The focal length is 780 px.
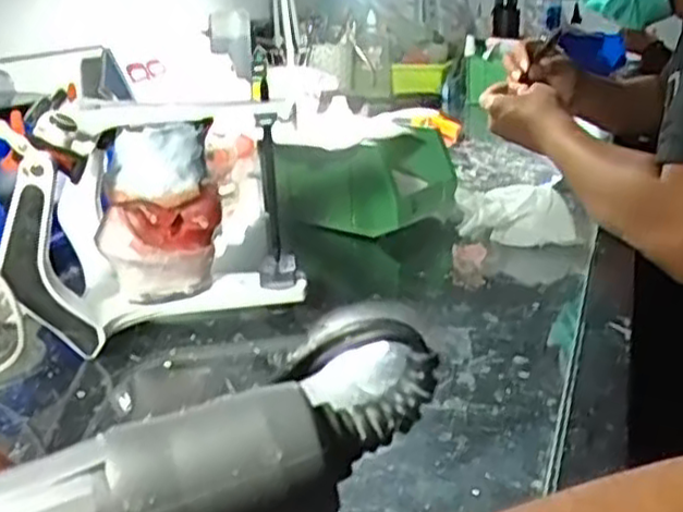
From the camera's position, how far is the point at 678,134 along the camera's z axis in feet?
2.15

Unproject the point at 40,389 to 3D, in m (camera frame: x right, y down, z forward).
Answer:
(-0.177, 0.079, 0.467)

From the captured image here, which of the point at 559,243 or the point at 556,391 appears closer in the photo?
the point at 556,391

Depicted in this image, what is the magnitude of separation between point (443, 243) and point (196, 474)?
0.59m

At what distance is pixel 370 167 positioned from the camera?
0.71 meters

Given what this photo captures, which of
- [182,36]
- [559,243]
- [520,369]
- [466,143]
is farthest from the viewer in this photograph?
[182,36]

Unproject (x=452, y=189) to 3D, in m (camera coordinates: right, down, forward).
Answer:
(0.108, -0.065, 0.756)

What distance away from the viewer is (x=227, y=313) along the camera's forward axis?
21.68 inches

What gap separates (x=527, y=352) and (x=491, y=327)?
0.04 metres

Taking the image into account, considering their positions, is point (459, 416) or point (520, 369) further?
point (520, 369)

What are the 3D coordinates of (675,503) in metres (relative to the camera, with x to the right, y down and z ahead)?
(0.107, 0.079, 0.246)

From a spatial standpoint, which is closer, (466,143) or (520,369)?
(520,369)

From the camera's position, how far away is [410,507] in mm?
346

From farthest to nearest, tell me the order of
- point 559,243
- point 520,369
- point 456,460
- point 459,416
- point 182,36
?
point 182,36 → point 559,243 → point 520,369 → point 459,416 → point 456,460

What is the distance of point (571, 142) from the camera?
0.82m

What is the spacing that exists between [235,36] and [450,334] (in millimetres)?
966

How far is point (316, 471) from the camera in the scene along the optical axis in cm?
13.0

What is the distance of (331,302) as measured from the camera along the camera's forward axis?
78.7 centimetres

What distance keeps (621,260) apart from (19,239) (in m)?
0.49

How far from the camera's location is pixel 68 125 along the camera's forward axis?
45.7 centimetres

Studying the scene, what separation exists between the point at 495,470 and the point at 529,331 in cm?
16.1

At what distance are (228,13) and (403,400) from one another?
4.189 ft

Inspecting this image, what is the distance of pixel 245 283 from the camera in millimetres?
556
